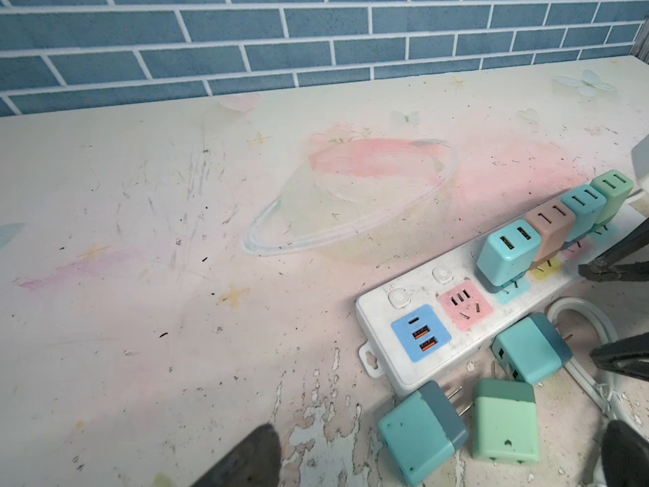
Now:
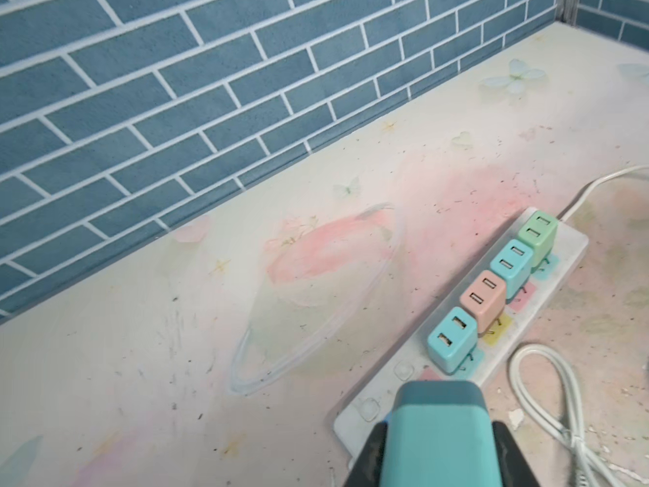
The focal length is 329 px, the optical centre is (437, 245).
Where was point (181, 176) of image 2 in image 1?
[245, 47]
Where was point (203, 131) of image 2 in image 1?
[283, 9]
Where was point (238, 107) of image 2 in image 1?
[325, 1]
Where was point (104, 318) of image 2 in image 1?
[125, 144]
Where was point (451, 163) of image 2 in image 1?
[513, 129]
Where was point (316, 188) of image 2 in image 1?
[374, 107]
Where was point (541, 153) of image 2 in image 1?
[603, 149]
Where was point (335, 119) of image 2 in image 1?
[406, 58]
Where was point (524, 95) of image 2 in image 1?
[592, 100]
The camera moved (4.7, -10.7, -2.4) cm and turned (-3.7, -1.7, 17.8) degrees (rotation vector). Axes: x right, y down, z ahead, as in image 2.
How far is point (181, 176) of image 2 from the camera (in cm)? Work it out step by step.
Same point in image 1: (245, 47)
Lens distortion: small, but non-square pixels can throw off triangulation
Estimated depth ≈ 49.7 cm
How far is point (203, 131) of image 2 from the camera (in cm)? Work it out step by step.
Same point in image 1: (283, 9)
Lens distortion: small, but non-square pixels can throw off triangulation
Estimated depth ≈ 48.0 cm
